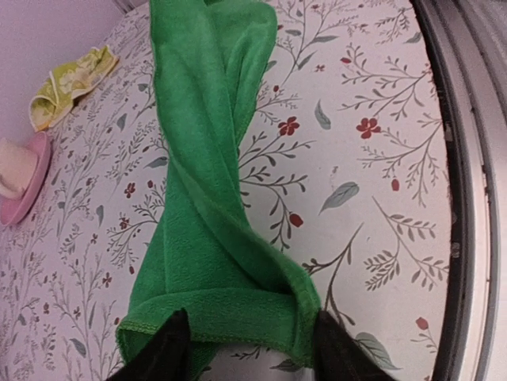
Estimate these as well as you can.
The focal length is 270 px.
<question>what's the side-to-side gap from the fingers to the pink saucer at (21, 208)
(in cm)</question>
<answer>That's 37.9 cm to the left.</answer>
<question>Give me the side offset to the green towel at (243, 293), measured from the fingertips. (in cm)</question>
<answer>Probably 0.5 cm to the left.</answer>
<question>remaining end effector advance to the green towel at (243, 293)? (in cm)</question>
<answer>4.1 cm.</answer>
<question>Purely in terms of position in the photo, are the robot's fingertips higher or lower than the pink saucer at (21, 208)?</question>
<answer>In the photo, the robot's fingertips appear lower than the pink saucer at (21, 208).</answer>
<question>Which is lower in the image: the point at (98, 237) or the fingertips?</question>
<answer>The fingertips are lower in the image.</answer>
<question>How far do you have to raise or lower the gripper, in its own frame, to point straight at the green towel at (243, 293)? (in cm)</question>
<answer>The gripper should go 2.8 cm down.</answer>
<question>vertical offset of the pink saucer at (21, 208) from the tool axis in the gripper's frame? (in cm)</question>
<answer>Shift 8.8 cm down.</answer>
